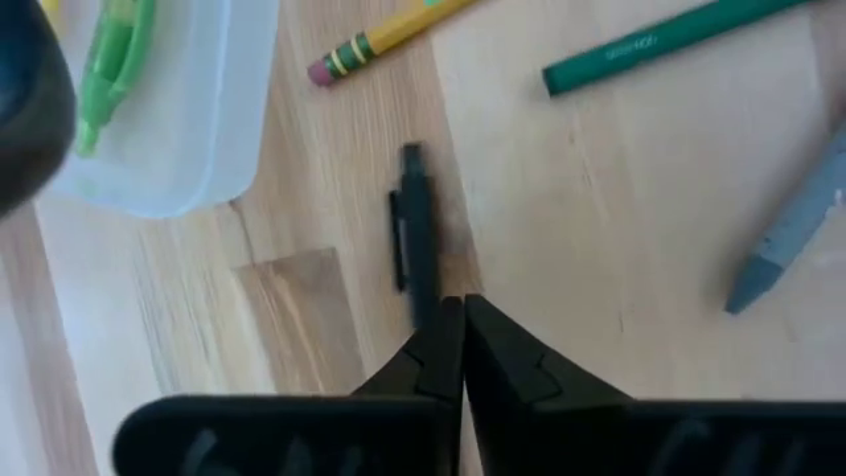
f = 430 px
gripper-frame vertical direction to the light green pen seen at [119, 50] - Up.
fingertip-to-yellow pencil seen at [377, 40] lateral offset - 2.4 centimetres to the left.
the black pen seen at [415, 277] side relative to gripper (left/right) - Left.
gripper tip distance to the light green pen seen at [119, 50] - 14.3 centimetres.
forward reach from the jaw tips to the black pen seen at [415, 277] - 2.0 centimetres.
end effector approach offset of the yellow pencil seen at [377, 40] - 3.8 centimetres.
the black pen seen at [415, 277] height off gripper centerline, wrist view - 0.2 centimetres up.
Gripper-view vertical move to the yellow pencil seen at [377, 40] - Up.
